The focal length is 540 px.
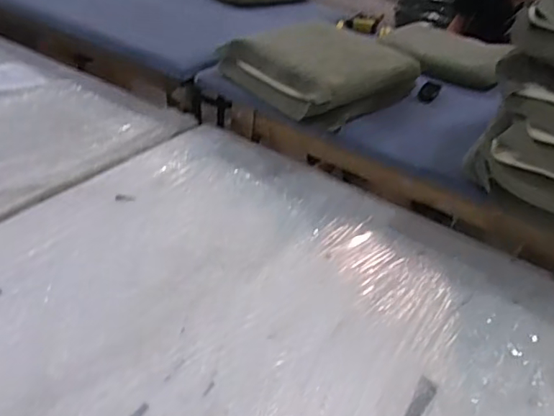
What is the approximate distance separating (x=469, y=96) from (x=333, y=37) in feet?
1.497

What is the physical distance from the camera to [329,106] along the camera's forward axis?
4.468ft

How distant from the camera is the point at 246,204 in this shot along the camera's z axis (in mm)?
1350

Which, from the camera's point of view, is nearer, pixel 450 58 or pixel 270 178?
pixel 270 178

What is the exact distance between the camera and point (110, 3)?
8.527 feet

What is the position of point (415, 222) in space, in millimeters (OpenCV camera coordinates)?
(360, 36, 1415)

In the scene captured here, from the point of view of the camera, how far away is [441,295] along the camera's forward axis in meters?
1.165

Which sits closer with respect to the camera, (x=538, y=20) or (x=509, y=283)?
(x=538, y=20)

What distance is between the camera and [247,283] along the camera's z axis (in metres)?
1.123

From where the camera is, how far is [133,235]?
3.992 ft

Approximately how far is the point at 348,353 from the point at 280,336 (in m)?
0.130

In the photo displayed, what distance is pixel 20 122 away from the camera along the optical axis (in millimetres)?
1548

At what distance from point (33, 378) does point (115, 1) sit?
7.045 feet

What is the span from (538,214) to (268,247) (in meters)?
0.582

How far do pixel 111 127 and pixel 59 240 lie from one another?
0.512 m

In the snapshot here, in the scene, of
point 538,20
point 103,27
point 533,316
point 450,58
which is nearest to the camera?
point 538,20

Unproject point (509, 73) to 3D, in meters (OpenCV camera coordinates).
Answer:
(0.465, -0.269, 1.087)

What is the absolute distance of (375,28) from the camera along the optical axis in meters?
2.128

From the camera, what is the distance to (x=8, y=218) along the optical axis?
1223 millimetres

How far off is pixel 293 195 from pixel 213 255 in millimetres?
317

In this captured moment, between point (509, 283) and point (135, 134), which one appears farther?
point (135, 134)

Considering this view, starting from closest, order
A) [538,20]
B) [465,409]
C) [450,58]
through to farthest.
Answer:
[465,409] < [538,20] < [450,58]

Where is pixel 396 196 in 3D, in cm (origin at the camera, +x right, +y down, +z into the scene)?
(32.8, -3.1, 149.7)
